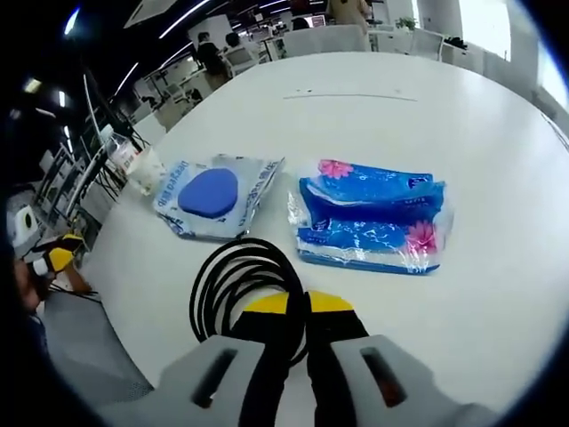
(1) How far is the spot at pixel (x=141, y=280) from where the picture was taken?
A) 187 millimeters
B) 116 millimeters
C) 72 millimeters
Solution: A
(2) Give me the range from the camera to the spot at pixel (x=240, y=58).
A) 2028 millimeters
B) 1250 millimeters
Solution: A
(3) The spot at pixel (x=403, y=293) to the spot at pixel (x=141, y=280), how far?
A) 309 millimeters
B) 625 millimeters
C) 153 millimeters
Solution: A
